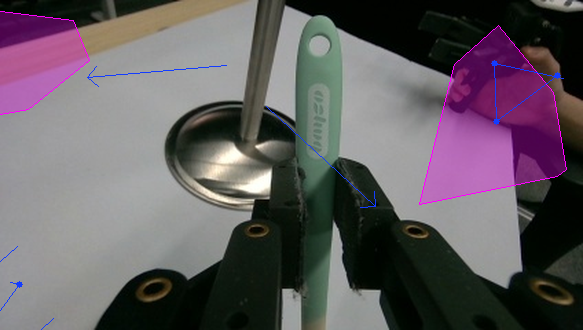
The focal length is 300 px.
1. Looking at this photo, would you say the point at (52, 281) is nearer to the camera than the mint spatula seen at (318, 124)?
no
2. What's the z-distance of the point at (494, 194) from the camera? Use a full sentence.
The range from the camera to the point at (494, 194) is 13.7 inches.
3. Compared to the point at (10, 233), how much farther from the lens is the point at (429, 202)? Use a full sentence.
Along the optical axis, the point at (429, 202) is offset behind the point at (10, 233) by 4.5 inches.
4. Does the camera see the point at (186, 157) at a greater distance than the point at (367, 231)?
yes
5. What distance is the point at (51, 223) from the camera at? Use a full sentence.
Looking through the camera, the point at (51, 223) is about 8.3 inches away.
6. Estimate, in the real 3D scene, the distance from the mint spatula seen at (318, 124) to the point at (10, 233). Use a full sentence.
The actual distance between the mint spatula seen at (318, 124) and the point at (10, 233) is close to 9.1 inches.
